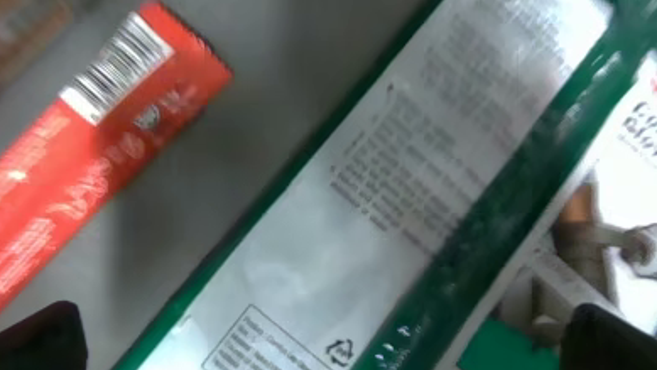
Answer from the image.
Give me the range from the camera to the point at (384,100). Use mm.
The point at (384,100) sits about 175 millimeters away.
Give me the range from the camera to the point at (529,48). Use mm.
The camera is 186 millimeters from the point at (529,48).
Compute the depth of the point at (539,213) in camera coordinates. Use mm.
184 millimeters from the camera.
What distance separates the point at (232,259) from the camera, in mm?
Its depth is about 164 millimeters.
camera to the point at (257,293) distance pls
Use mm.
Its depth is about 165 millimeters.
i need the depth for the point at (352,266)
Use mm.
I'd estimate 171 millimeters.
